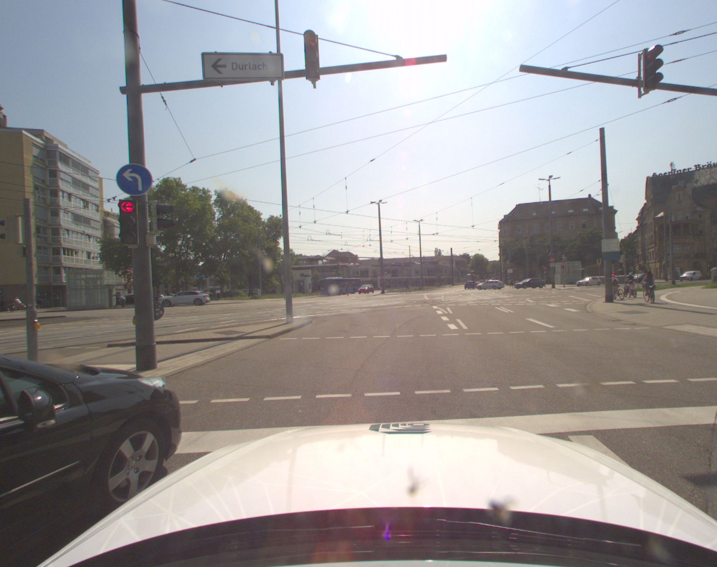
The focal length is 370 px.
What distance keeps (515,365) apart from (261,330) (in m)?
8.36

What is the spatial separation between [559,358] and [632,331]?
5252 millimetres

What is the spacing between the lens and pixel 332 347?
9.20 metres

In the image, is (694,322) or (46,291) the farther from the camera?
(46,291)

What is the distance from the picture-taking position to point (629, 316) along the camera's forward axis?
14.0 meters

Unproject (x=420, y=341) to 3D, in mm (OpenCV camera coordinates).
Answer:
(1704, 1554, 9878)

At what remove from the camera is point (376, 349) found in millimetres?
8766

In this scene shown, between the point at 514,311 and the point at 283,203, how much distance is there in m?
12.2

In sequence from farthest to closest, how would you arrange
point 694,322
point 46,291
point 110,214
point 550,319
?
point 110,214
point 46,291
point 550,319
point 694,322

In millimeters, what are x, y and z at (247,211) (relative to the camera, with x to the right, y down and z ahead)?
(-21273, -13922, 74948)

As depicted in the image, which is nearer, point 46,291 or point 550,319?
point 550,319

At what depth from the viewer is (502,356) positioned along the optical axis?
737cm

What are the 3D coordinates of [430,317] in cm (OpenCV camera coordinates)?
(330, 151, 1643)

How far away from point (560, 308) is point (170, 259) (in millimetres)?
58589

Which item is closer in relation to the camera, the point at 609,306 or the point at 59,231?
the point at 609,306

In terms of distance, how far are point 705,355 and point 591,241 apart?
75.7m

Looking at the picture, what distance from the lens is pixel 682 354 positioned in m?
6.81

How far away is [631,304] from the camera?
59.7 ft

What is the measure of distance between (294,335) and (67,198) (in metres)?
64.0

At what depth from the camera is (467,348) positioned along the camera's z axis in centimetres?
850

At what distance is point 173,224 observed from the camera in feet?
25.0

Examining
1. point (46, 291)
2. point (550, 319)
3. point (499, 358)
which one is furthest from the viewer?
point (46, 291)

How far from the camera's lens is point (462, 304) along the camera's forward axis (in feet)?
75.7
